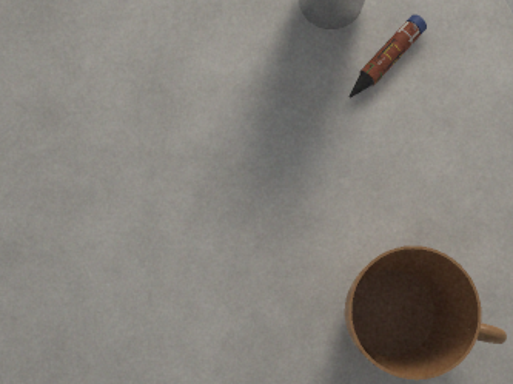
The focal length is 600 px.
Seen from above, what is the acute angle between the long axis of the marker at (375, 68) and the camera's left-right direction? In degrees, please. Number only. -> 47
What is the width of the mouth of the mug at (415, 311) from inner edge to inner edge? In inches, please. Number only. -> 3
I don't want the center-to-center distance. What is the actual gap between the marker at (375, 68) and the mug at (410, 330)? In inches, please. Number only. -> 5
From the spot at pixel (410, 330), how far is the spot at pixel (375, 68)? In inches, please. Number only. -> 8
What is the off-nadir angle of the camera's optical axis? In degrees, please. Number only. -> 13
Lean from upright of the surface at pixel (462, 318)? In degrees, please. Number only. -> 2
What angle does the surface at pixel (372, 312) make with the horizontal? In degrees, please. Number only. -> 0
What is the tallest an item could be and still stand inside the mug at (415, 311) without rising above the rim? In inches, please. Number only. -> 4
